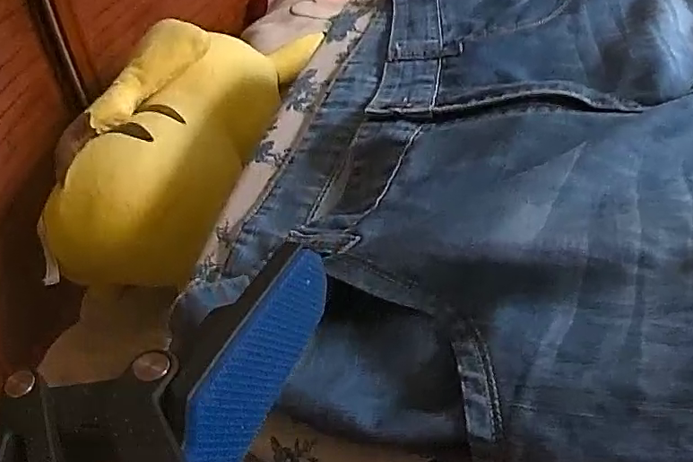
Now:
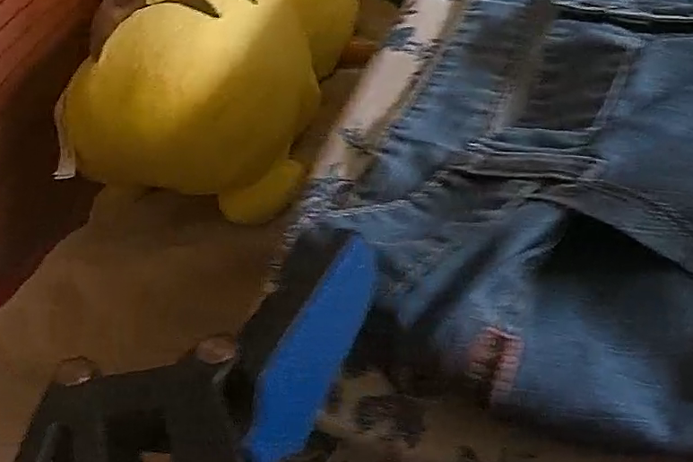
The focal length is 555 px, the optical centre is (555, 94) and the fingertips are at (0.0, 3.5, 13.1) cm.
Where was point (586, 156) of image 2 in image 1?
[351, 234]
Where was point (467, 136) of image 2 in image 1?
[293, 225]
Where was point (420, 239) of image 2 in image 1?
[242, 300]
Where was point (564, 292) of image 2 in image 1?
[340, 333]
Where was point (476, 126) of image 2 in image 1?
[302, 216]
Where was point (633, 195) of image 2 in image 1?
[363, 261]
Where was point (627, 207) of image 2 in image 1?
[358, 271]
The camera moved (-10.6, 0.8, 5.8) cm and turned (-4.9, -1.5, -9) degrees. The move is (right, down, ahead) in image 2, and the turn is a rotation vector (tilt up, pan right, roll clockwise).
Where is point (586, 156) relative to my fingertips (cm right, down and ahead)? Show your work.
In image 1: (351, 234)
Lens distortion: too large to triangulate
Depth ≈ 18.8 cm
Right of the camera = (x − centre x) × depth ÷ focal length = (586 − 555) × 18.8 ÷ 555 = 1.1 cm
Down from the camera = (y − centre y) × depth ÷ focal length = (156 − 94) × 18.8 ÷ 555 = 2.1 cm
From the fingertips = (right, down, depth) − fingertips = (1.1, 2.1, 18.8) − (0.0, 3.5, 13.1) = (1.1, -1.4, 5.7) cm
Would the fingertips close on that exact spot? no
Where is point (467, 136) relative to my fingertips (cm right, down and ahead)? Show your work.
In image 1: (293, 225)
Lens distortion: too large to triangulate
Depth ≈ 22.0 cm
Right of the camera = (x − centre x) × depth ÷ focal length = (467 − 555) × 22.0 ÷ 555 = -3.5 cm
Down from the camera = (y − centre y) × depth ÷ focal length = (136 − 94) × 22.0 ÷ 555 = 1.7 cm
From the fingertips = (right, down, depth) − fingertips = (-3.5, 1.7, 22.0) − (0.0, 3.5, 13.1) = (-3.5, -1.8, 8.9) cm
Would the fingertips close on that exact spot? no
